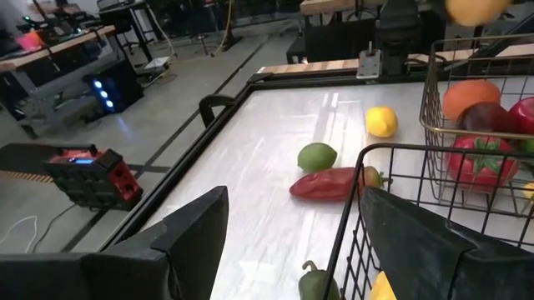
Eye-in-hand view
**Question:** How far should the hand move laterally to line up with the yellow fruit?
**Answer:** 18 centimeters right

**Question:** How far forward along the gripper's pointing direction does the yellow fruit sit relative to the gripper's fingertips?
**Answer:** about 35 centimeters

